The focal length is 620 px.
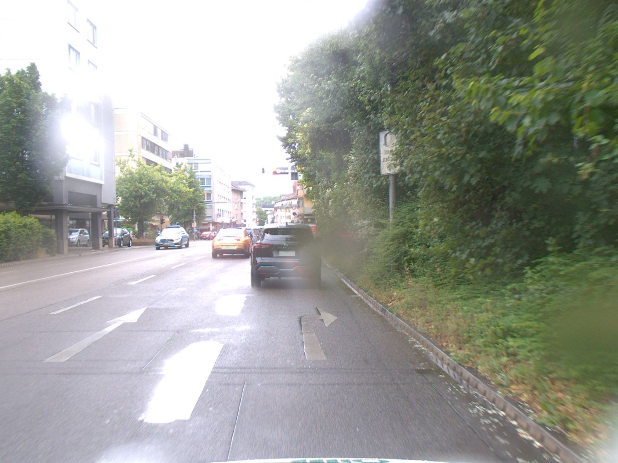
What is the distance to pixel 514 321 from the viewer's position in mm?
6405

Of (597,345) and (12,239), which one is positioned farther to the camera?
(12,239)

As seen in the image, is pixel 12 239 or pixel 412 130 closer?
pixel 412 130

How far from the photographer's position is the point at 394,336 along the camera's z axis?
8.93 metres

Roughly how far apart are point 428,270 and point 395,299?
5.67ft

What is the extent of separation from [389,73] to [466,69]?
454 cm

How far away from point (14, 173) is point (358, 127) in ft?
84.8

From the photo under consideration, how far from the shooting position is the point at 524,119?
5019 mm

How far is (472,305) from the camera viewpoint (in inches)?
320

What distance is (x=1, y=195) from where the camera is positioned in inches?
1371

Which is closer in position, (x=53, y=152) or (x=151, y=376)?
(x=151, y=376)

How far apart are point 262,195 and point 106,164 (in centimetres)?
3555

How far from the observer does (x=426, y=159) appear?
7.54 m

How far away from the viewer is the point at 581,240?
22.9 ft

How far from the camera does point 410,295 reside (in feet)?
34.9

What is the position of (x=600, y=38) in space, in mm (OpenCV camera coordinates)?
(2083, -1320, 4463)

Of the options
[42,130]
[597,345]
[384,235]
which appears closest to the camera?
[597,345]

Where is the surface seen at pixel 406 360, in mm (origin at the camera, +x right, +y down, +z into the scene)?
(1132, 1435, 7281)

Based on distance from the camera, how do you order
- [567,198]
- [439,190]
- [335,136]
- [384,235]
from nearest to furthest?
[567,198]
[439,190]
[384,235]
[335,136]

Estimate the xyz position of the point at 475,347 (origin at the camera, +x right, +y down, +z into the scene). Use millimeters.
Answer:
(1812, 1206, 6784)

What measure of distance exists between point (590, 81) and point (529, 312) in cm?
324

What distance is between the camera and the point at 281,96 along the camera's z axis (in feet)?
112

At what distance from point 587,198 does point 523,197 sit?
70cm
